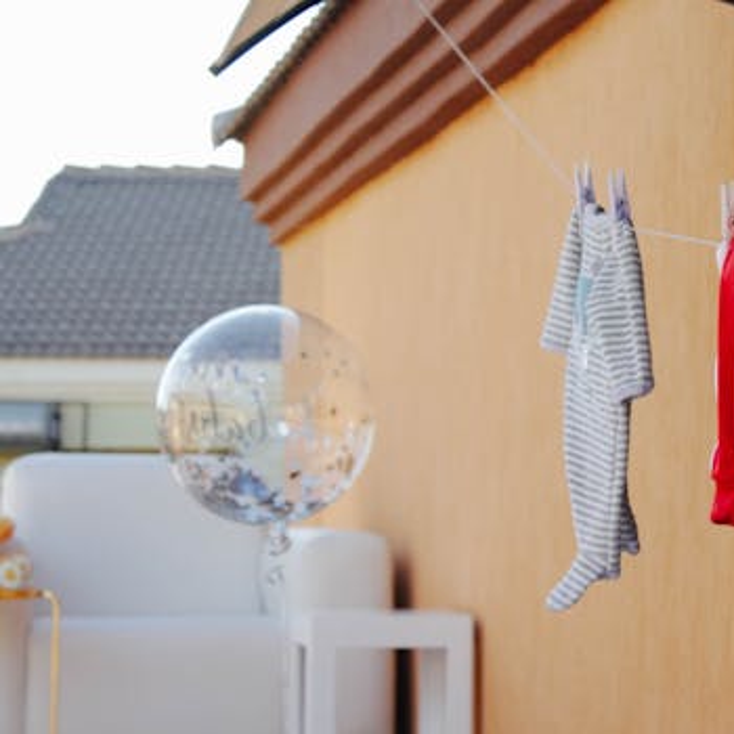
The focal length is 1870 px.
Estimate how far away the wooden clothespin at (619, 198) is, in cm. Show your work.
Opposite edges: (621, 171), (629, 226)
Actual size ≈ 11.0 cm
Size in pixels = √((629 − 621)² + (226 − 171)²) = 56 px
Distance from the camera = focal length × actual size / size in pixels = 1870 × 11.0 / 56 = 367.3 cm
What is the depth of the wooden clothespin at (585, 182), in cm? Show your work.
Opposite edges: (580, 164), (587, 204)
Actual size ≈ 8.4 cm
Size in pixels = √((587 − 580)² + (204 − 164)²) = 41 px
Distance from the camera = focal length × actual size / size in pixels = 1870 × 8.4 / 41 = 383.1 cm
